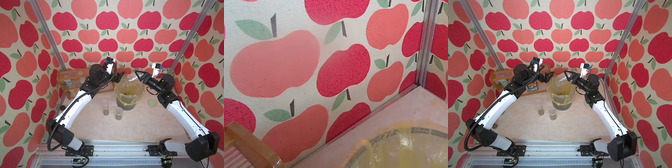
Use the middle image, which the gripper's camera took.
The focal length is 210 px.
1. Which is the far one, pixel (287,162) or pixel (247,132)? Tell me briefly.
Pixel (287,162), it's more distant.
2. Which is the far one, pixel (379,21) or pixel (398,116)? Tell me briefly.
Pixel (398,116), it's more distant.
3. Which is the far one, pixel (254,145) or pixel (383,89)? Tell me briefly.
Pixel (383,89), it's more distant.
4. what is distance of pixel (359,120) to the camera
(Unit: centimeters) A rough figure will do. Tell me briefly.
About 75 cm from the camera.
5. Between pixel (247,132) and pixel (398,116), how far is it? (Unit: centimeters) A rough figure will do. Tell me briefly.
53 cm
